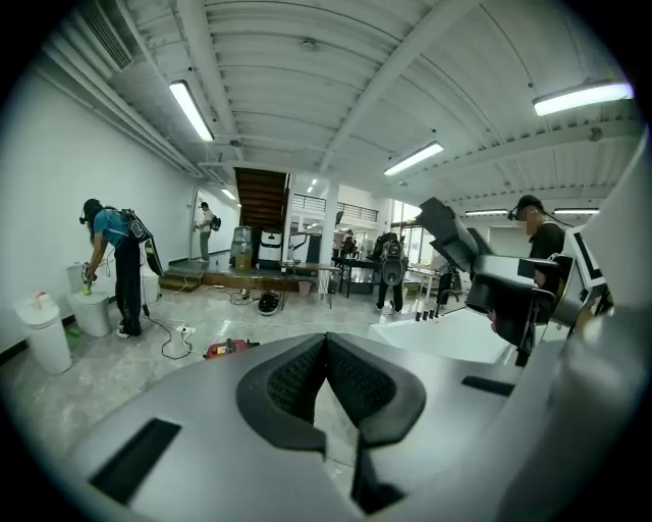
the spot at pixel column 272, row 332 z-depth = 1741 mm.
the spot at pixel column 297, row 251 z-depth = 3658 mm.
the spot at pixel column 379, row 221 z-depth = 4347 mm.
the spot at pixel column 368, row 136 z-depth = 1957 mm.
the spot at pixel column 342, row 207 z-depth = 4177 mm.
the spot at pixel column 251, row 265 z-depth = 3638 mm.
